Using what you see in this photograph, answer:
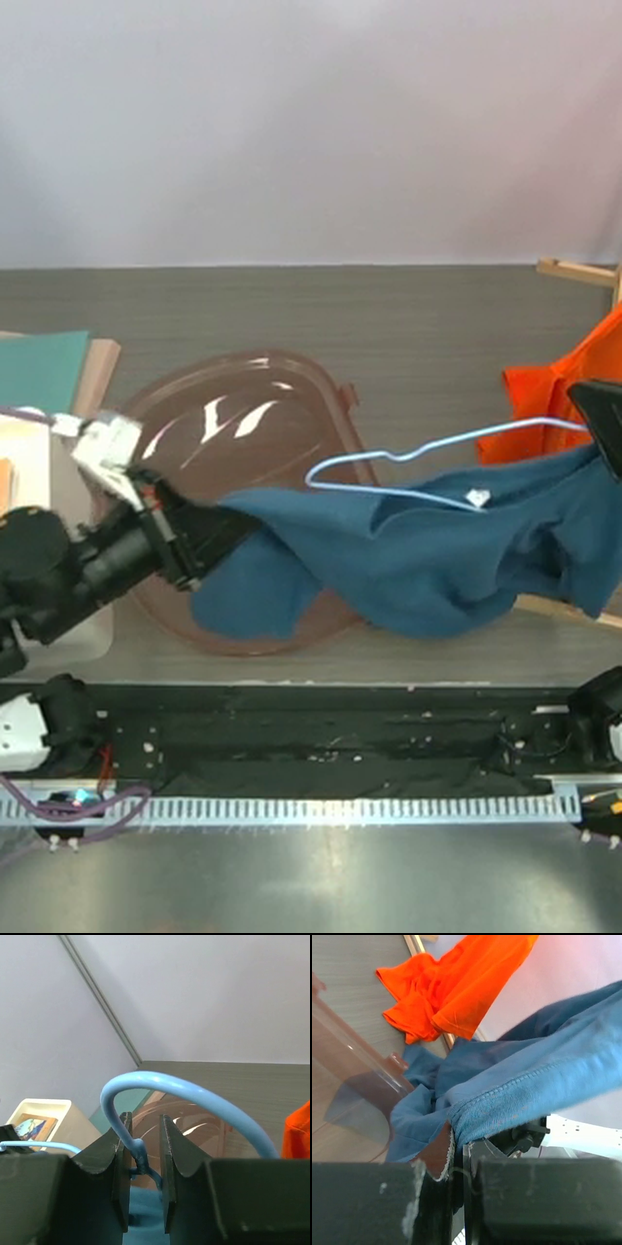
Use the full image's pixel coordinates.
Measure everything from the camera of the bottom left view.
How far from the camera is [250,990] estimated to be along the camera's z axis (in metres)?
0.699

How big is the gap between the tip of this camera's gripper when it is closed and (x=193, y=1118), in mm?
591

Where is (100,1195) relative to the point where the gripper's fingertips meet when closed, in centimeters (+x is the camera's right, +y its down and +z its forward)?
(-0.6, 0.3, -10.1)

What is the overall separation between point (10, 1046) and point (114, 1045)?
428 millimetres

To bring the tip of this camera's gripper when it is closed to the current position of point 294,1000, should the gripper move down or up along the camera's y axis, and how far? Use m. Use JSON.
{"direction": "up", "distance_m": 0.251}

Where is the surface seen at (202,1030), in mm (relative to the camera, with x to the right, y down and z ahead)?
(169, -210, 890)

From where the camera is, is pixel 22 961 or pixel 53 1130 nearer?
pixel 53 1130

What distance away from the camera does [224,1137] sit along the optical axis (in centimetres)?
58.5

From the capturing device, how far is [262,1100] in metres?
0.741

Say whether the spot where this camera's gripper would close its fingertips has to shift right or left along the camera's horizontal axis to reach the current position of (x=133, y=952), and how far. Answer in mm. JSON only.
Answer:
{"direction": "left", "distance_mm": 65}

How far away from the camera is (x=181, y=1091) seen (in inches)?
2.64

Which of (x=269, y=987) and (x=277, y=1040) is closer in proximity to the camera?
(x=269, y=987)

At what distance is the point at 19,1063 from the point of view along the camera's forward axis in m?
0.833

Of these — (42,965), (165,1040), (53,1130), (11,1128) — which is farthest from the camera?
(165,1040)

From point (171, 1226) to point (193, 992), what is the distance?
0.817 meters

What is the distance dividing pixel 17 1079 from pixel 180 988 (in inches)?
24.25

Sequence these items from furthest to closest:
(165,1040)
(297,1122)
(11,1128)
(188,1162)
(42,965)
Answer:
(165,1040) → (42,965) → (11,1128) → (297,1122) → (188,1162)

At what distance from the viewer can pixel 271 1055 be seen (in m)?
0.816

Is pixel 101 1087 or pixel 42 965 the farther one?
pixel 101 1087

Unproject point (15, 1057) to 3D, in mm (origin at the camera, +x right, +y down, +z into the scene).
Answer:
(-461, -108, 821)

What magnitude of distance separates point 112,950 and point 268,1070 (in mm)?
651

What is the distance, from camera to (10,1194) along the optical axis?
3.0 cm

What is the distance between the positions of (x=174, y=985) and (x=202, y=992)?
99 mm

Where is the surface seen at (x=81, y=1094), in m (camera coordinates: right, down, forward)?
(-0.300, 0.020, 1.020)

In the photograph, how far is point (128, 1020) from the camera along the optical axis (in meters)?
1.061

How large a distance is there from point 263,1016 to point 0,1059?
2.677 feet

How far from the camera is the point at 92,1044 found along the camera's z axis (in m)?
1.036
